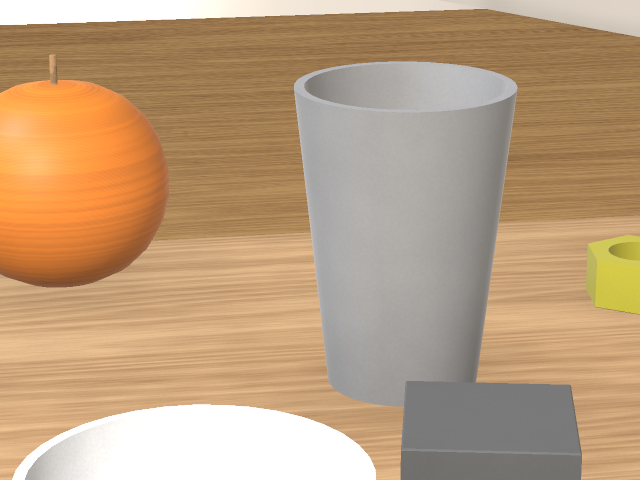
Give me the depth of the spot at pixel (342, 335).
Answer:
Roughly 0.533 m.
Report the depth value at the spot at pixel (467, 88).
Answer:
Roughly 0.548 m.
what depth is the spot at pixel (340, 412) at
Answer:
Roughly 0.530 m.
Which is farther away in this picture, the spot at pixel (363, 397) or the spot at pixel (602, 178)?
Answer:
The spot at pixel (602, 178).
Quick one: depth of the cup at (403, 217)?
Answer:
Roughly 0.508 m.
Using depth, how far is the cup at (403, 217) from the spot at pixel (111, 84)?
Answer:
Roughly 3.542 m.
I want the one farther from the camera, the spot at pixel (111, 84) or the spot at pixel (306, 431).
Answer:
The spot at pixel (111, 84).
